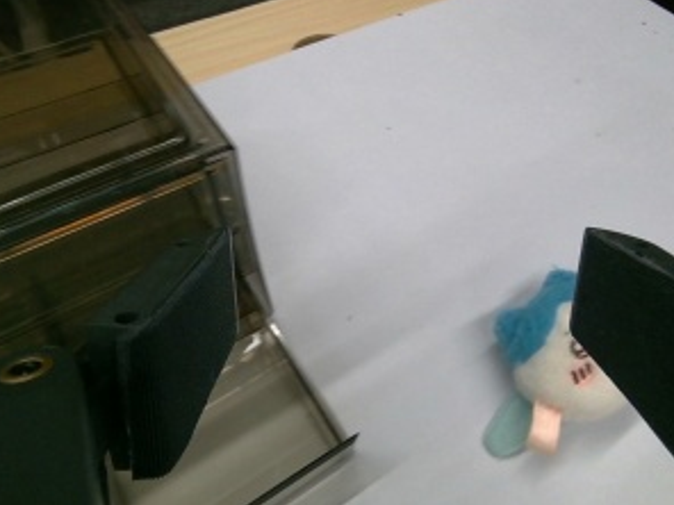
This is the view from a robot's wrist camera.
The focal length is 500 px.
What distance separates the plush toy @ (556,376) from the spot at (313,187), in cm? Don't use digits.
Answer:
Fifteen centimetres.
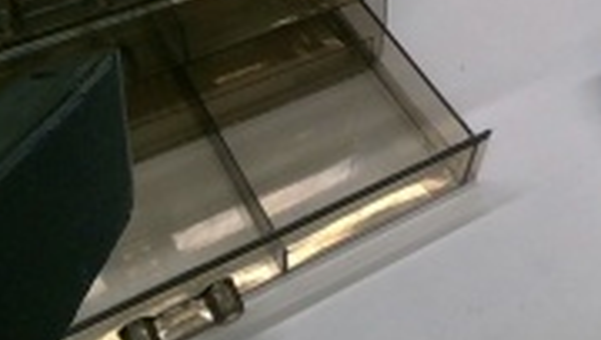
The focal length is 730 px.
What distance separates the spot at (432,245) from the spot at (175,98), in cm? Don't use digits.
Answer:
Eleven centimetres.
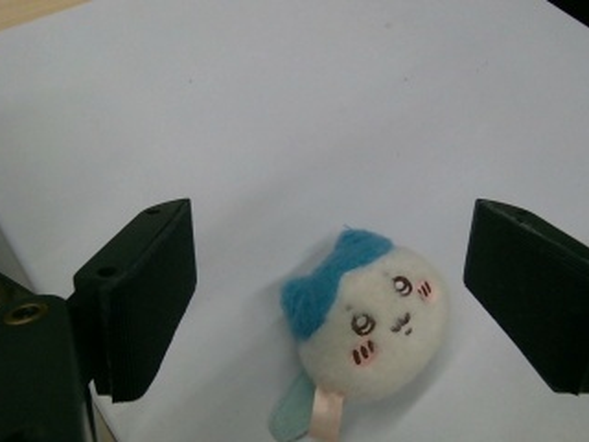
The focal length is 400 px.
What distance separates the small round white plush toy @ (367,332) from the spot at (21,76), in cm? Don't use digits.
Answer:
Twenty-two centimetres.
